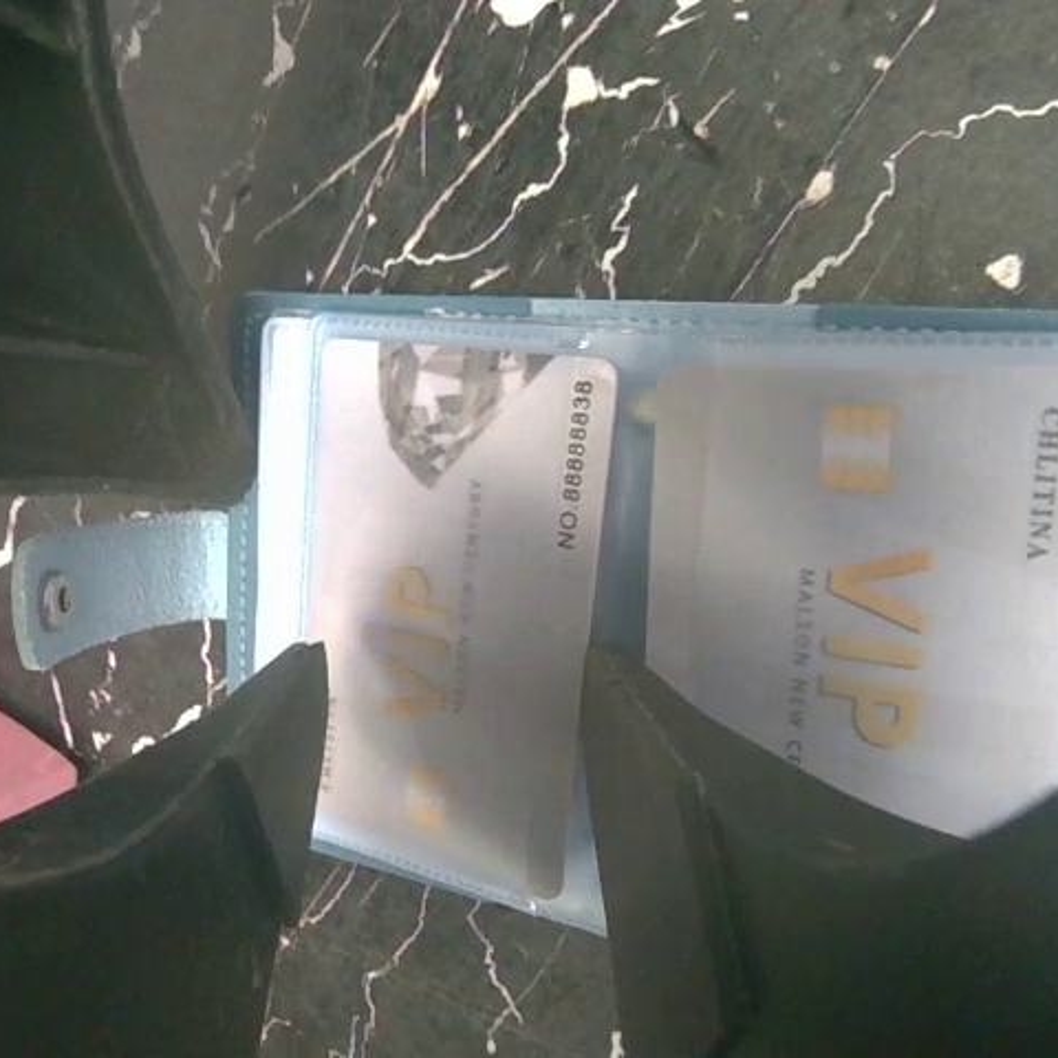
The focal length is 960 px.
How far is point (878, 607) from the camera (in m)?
0.124
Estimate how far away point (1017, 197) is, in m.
0.122
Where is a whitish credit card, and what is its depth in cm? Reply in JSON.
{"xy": [466, 430], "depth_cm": 15.1}
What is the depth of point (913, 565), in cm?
12.1
